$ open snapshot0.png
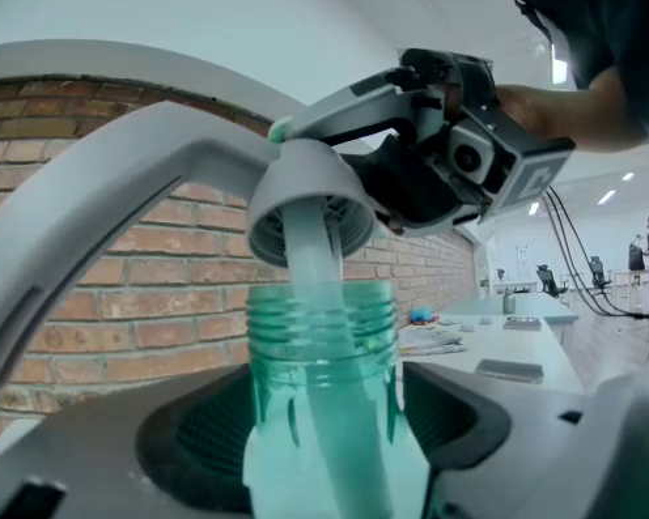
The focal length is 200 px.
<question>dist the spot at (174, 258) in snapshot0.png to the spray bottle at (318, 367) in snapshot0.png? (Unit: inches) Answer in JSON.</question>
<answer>{"value_in": 15.8}</answer>
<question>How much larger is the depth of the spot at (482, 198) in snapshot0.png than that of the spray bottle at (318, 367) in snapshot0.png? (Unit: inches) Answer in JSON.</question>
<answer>{"value_in": 1.8}</answer>
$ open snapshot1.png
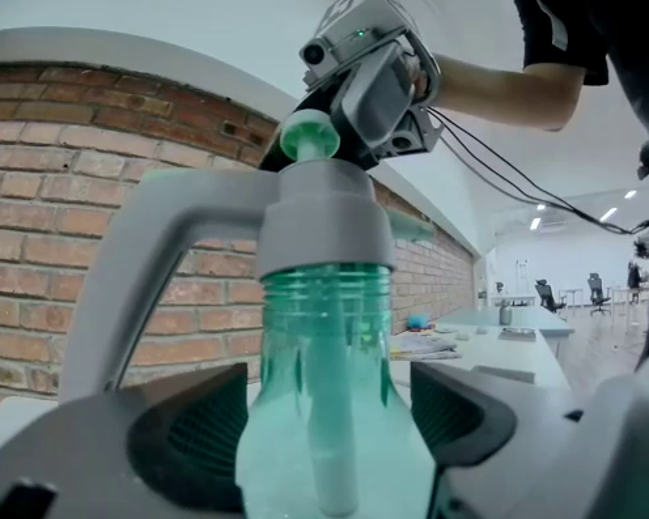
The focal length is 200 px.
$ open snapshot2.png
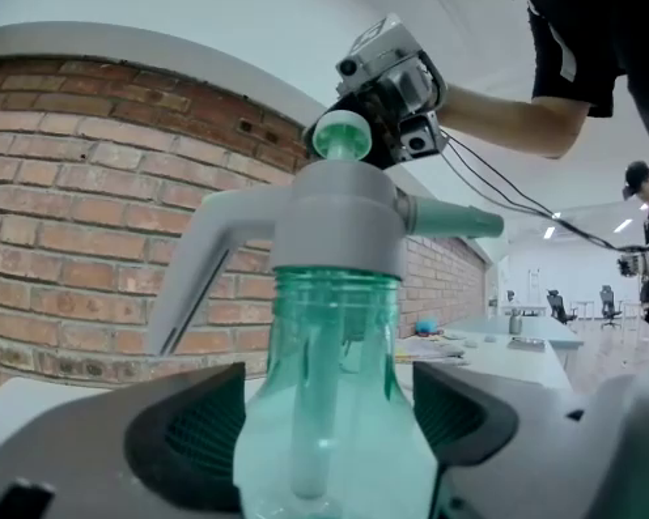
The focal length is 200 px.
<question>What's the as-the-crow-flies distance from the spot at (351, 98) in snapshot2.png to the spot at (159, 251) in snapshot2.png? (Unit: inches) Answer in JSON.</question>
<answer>{"value_in": 15.9}</answer>
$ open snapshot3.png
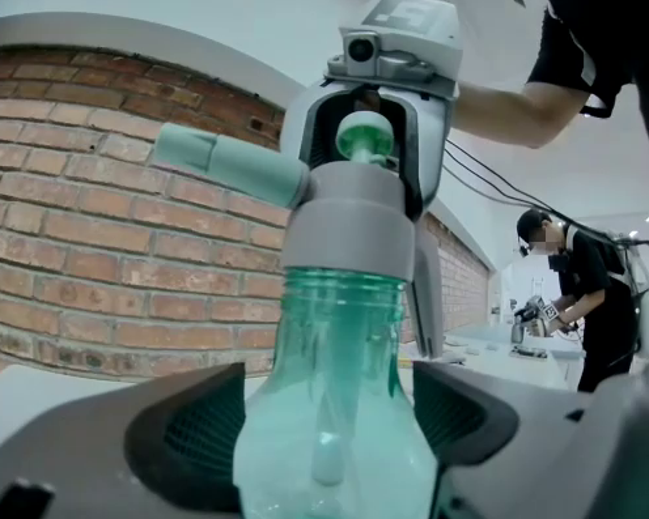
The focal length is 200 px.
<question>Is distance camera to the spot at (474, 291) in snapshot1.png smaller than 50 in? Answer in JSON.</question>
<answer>{"value": false}</answer>
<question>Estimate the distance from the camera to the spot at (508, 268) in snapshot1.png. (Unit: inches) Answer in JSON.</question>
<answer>{"value_in": 121.7}</answer>
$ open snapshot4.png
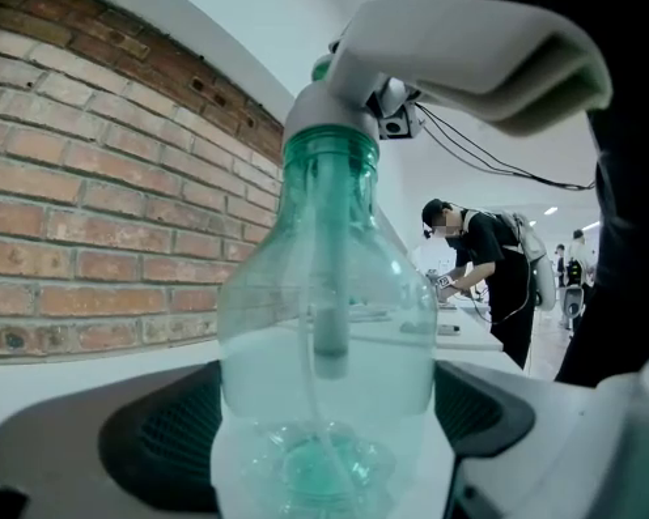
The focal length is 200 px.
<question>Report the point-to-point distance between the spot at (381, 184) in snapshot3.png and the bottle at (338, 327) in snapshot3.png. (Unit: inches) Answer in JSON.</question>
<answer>{"value_in": 2.5}</answer>
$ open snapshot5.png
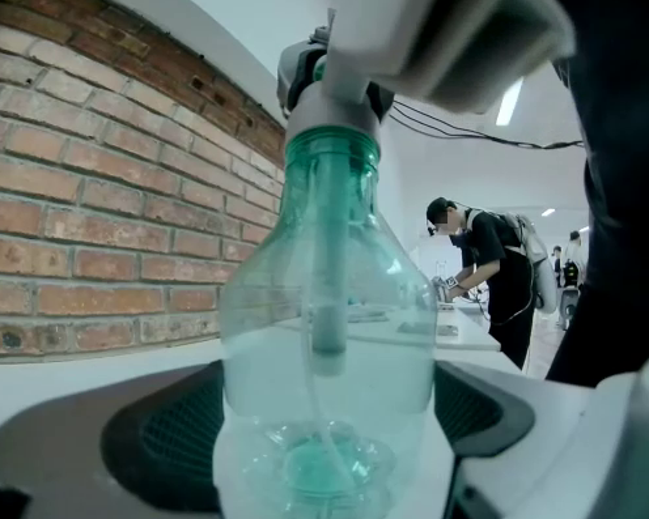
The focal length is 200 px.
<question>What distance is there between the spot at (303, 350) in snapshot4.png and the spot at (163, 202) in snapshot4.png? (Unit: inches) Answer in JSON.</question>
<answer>{"value_in": 17.1}</answer>
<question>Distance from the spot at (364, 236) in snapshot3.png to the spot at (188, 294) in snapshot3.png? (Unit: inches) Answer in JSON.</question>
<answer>{"value_in": 15.7}</answer>
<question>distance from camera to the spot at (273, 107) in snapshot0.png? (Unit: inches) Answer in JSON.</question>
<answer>{"value_in": 16.8}</answer>
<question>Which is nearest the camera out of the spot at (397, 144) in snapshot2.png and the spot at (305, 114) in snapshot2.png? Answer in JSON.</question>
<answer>{"value": "spot at (397, 144) in snapshot2.png"}</answer>
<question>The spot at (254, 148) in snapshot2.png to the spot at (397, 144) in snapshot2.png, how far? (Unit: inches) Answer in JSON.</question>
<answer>{"value_in": 16.1}</answer>
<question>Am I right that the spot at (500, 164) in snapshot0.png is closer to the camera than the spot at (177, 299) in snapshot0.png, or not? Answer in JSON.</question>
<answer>{"value": true}</answer>
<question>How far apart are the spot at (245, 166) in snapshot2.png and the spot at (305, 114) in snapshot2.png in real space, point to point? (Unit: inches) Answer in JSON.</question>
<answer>{"value_in": 8.5}</answer>
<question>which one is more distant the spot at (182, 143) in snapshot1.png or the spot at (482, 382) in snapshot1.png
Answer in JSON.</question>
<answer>{"value": "spot at (182, 143) in snapshot1.png"}</answer>
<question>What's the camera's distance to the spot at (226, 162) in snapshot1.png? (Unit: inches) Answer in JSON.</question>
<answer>{"value_in": 17.0}</answer>
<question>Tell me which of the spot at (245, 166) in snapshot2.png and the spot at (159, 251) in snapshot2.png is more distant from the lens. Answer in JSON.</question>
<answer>{"value": "spot at (245, 166) in snapshot2.png"}</answer>
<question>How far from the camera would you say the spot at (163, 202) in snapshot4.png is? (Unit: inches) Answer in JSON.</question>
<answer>{"value_in": 13.3}</answer>
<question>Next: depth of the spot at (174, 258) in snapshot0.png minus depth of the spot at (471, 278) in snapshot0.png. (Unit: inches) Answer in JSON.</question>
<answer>{"value_in": -69.9}</answer>
